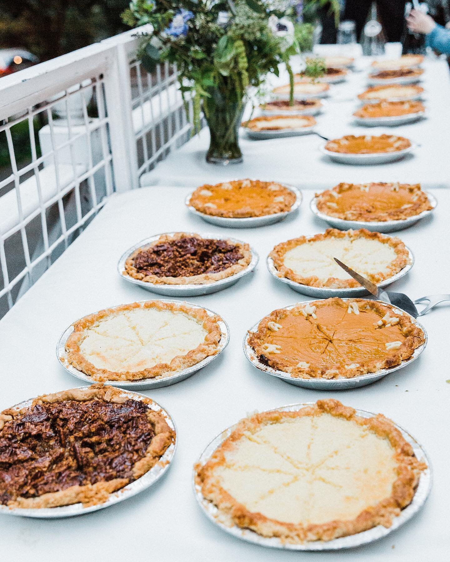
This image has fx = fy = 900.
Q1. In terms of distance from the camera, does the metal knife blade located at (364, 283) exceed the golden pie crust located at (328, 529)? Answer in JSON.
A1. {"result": true}

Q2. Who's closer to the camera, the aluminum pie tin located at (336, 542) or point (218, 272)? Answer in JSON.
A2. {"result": "aluminum pie tin located at (336, 542)"}

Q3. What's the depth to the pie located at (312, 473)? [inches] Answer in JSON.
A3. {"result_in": 38.4}

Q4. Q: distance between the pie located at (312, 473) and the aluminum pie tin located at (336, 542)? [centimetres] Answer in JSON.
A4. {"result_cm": 10.1}

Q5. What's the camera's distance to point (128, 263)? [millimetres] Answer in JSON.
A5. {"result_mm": 1478}

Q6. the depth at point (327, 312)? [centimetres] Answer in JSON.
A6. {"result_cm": 128.7}

